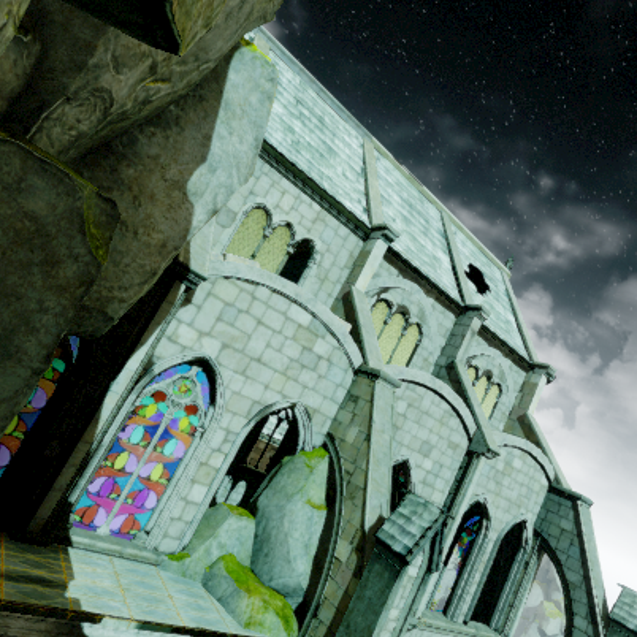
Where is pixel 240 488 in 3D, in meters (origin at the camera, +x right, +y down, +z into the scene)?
(-4.44, 10.23, 31.03)

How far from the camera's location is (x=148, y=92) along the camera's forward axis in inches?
252

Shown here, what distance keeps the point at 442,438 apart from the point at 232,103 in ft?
41.9

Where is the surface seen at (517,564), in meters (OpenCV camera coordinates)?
(8.26, 10.16, 19.77)

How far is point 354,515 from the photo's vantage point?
1206 cm

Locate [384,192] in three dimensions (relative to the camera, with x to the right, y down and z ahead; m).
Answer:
(3.00, -5.47, 21.98)

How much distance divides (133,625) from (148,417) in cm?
1913

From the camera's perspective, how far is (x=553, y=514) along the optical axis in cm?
1959

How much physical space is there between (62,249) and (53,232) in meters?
0.19

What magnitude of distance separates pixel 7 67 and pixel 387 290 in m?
15.6

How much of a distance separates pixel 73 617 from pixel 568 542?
17264 millimetres

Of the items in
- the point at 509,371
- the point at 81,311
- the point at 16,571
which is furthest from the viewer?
the point at 509,371

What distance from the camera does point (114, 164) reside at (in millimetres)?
7206

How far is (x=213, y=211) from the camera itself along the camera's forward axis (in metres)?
8.55

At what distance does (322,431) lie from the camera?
14456 mm

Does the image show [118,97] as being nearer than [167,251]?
Yes

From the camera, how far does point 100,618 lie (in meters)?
9.35

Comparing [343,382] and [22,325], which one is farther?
[343,382]

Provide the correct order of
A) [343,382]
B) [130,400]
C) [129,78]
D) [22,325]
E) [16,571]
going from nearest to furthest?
1. [22,325]
2. [129,78]
3. [16,571]
4. [130,400]
5. [343,382]

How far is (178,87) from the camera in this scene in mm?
7026

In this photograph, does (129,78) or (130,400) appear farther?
(130,400)

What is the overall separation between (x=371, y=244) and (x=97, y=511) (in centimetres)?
1842

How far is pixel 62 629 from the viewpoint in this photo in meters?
9.01
